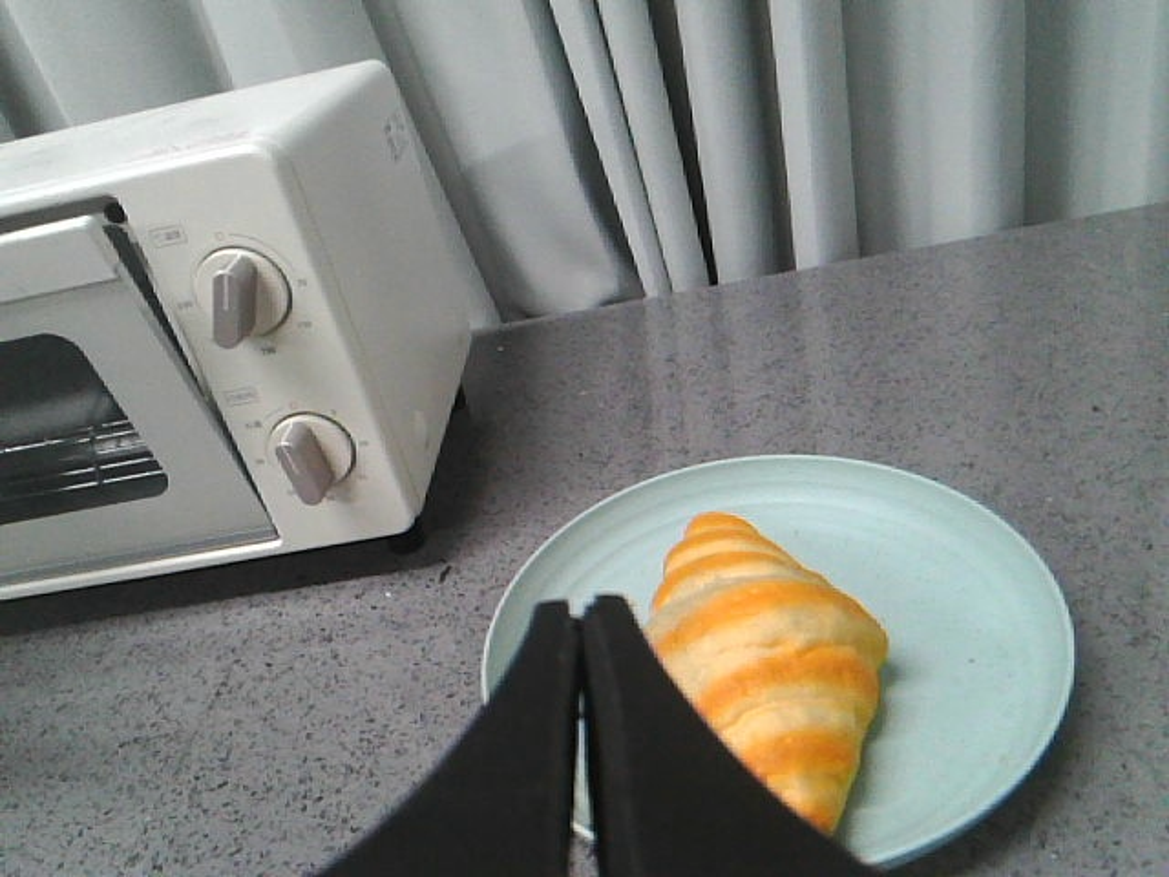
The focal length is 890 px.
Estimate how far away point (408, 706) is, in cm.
35.2
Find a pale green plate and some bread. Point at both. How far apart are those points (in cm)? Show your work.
Pale green plate: pixel (972, 611), depth ≈ 32.3 cm
Bread: pixel (773, 653), depth ≈ 27.5 cm
Offset in the image plane ≈ 8.1 cm
Depth offset = 32.3 − 27.5 = 4.8 cm
Total distance = √(offset in the image plane² + depth offset²) = √(8.1² + 4.8²) = 9.4 cm
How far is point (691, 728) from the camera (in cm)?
8.1
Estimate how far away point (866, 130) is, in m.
0.62
